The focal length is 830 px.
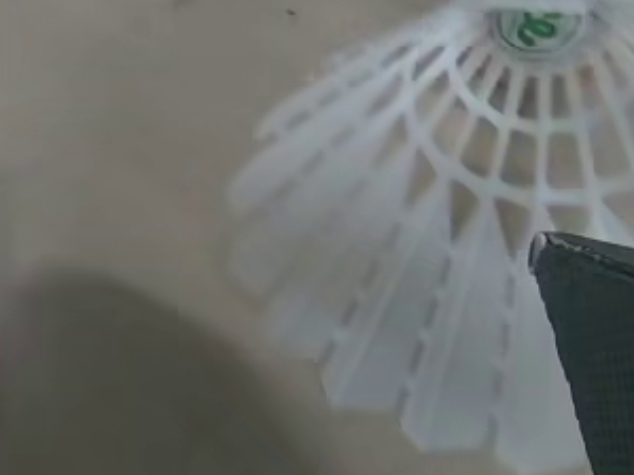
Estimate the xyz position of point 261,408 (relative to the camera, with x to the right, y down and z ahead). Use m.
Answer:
(-0.007, 0.021, 0.107)

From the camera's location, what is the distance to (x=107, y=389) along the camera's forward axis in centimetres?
10.2

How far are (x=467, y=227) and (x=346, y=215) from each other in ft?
0.05

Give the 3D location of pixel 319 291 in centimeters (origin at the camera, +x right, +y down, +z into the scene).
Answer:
(0.0, 0.7, 11.7)

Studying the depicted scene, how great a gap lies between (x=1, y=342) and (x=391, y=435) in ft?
0.17

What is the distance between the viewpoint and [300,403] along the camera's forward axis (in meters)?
0.11

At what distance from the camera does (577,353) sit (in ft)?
0.31

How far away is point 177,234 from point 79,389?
25 mm

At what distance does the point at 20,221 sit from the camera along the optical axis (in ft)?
0.36

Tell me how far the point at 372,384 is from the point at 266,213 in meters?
0.03

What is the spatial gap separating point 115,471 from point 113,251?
29mm

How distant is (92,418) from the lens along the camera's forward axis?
0.10 metres

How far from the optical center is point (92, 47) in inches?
4.84

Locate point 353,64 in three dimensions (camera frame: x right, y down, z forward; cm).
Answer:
(0.5, -2.7, 13.3)

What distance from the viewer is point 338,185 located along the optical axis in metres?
0.12

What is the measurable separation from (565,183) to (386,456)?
47 mm

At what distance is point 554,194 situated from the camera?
12.3cm

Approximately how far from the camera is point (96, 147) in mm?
116
